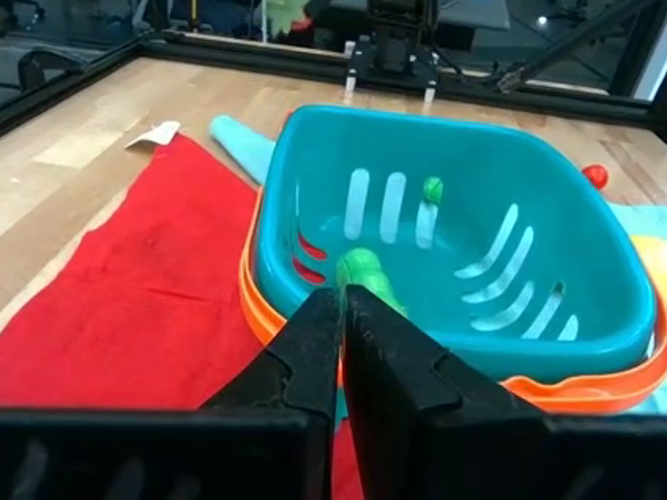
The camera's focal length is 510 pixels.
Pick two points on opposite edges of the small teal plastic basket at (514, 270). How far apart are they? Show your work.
Physical size: about 16.0 cm
Edge pixels: (267, 181), (653, 299)
Size in the image = sqrt((653 - 267)^2 + (299 - 181)^2) = 404 px
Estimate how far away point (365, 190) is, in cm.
37.4
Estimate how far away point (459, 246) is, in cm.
36.3
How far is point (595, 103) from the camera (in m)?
0.690
